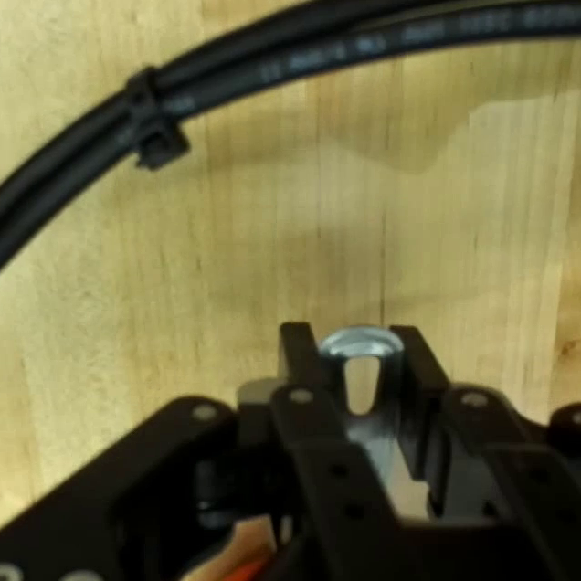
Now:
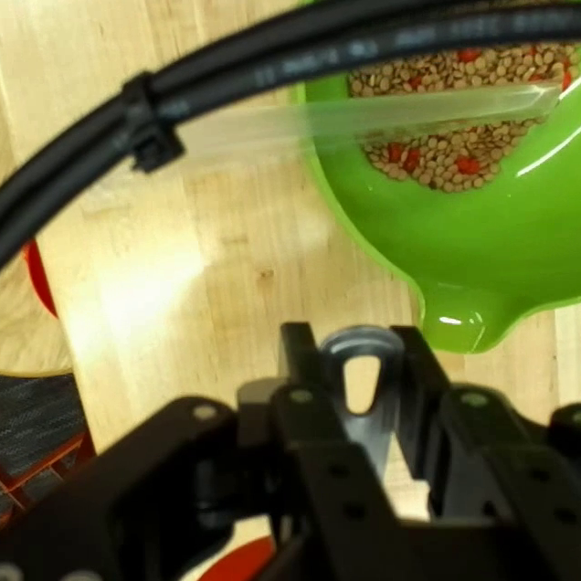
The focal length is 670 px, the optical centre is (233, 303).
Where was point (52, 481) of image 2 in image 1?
out of view
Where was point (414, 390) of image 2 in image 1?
on the gripper
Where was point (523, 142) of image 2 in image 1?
out of view
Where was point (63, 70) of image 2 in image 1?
out of view
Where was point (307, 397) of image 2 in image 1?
on the gripper
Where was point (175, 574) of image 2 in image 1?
on the gripper
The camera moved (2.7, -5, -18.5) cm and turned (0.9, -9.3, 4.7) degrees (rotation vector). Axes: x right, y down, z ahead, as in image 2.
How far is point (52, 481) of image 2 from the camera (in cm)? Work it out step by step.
Match in image 1: out of view, so can't triangulate
Depth ≈ 143.9 cm
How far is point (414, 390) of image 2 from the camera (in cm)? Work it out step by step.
Match in image 1: it moves with the camera, so can't triangulate
Depth ≈ 14.3 cm
